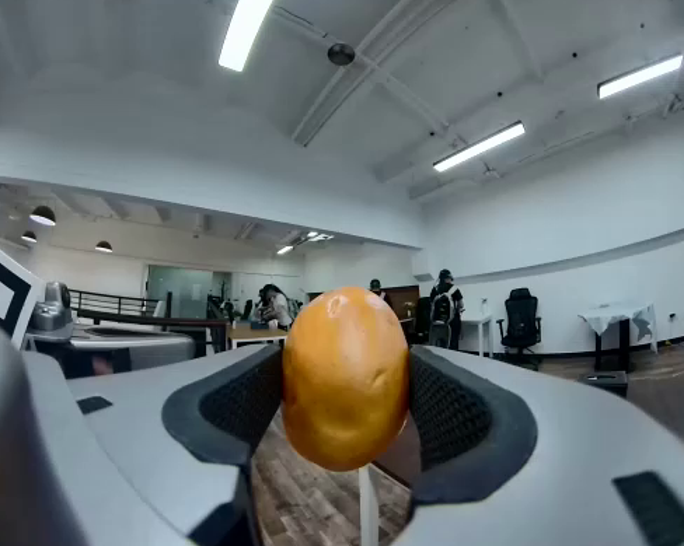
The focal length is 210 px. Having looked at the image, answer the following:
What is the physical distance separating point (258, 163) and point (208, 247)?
523.4 centimetres

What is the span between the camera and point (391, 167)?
133.49 inches

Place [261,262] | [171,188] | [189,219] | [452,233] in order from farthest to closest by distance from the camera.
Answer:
[261,262], [189,219], [452,233], [171,188]

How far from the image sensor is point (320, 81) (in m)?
1.874

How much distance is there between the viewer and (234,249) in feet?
22.298

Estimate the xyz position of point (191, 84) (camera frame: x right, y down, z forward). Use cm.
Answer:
(-189.6, -225.0, 167.0)

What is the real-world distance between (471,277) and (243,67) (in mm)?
4370

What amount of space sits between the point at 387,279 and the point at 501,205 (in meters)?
3.085

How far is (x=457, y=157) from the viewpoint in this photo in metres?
2.241

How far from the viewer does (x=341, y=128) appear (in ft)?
8.580

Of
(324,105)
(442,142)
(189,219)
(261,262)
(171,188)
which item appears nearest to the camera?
(171,188)

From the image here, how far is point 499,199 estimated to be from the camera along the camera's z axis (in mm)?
3026

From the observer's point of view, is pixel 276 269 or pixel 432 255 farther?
pixel 276 269

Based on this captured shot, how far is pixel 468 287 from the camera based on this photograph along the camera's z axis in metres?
3.650

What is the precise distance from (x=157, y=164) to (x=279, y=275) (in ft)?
18.732

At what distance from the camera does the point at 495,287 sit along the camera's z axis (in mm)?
3247

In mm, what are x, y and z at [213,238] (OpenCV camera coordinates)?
(-4300, -1058, 6427)

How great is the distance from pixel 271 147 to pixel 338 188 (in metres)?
1.153

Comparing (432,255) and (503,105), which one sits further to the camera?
(432,255)

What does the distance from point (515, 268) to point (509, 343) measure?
4.011 feet

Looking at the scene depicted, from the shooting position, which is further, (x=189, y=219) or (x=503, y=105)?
(x=189, y=219)

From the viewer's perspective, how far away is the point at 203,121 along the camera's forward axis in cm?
193.6

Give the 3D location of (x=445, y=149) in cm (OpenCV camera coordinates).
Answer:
(164.1, -191.6, 279.8)
